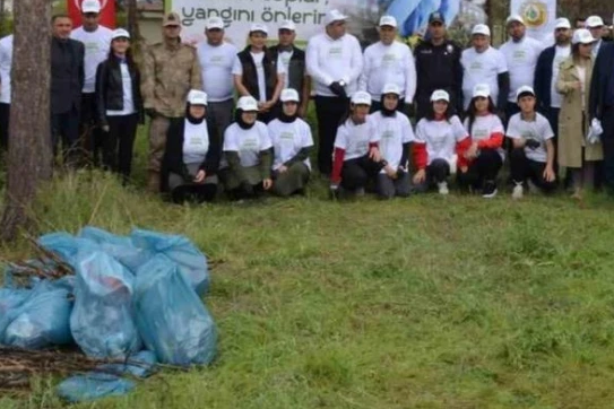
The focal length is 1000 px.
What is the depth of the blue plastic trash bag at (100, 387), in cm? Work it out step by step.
Edges: (57, 393), (134, 380)
Physical size ≈ 37.1 cm
Size in pixels = √((134 - 57)² + (393 - 380)²) = 78 px
Depth = focal length × physical size / size in pixels = 1000 × 37.1 / 78 = 475.6 cm
